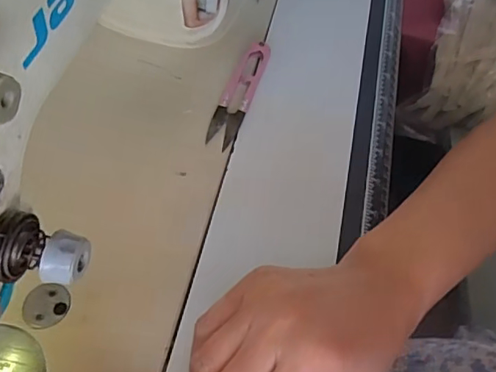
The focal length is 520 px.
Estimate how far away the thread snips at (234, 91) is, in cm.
38.9
